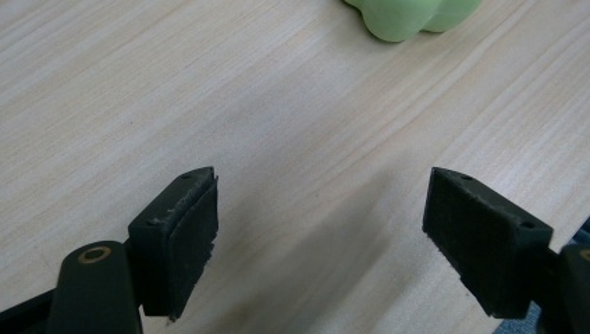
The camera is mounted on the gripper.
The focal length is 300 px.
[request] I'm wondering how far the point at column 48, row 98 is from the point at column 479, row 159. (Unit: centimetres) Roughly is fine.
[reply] approximately 19 centimetres
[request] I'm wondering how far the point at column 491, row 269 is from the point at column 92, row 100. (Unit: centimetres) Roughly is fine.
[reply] approximately 15 centimetres
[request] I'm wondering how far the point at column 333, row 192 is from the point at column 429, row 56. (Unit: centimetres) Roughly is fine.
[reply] approximately 8 centimetres
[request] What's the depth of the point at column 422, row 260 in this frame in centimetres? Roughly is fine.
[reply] approximately 12 centimetres
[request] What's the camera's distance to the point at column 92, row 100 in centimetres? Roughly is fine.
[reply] approximately 13 centimetres
